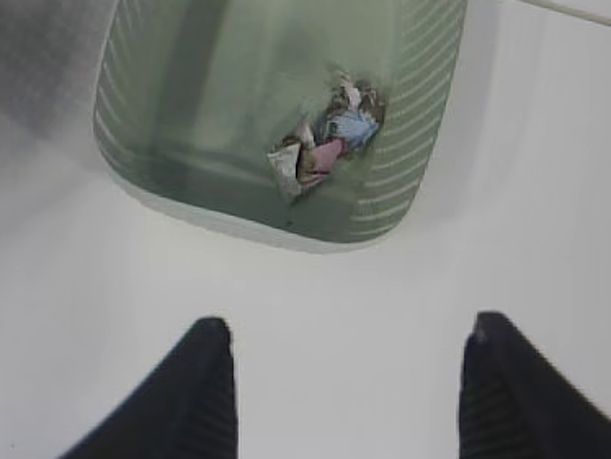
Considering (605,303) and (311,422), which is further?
(605,303)

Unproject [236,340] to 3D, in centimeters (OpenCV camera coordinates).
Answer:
(-3.6, 5.7, 42.3)

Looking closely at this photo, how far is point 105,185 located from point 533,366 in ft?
1.17

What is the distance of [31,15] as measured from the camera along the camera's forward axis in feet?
1.44

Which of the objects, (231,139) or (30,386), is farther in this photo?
(231,139)

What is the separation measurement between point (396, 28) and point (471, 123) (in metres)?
0.07

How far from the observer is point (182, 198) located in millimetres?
429

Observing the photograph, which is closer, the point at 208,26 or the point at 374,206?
the point at 374,206

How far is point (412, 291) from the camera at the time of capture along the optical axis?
0.44 metres

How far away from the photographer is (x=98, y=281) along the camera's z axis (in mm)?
419

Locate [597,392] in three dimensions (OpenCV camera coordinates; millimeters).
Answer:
(162, 91, 447)

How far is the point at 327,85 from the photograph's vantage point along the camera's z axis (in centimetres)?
45.4

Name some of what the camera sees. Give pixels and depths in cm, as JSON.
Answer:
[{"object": "green basket", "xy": [177, 7], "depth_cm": 44.4}]

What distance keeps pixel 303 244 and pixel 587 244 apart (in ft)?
0.64

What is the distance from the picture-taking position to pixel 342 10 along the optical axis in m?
0.47

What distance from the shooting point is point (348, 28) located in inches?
18.30

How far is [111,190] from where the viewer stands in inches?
16.84

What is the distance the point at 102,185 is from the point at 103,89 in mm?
90
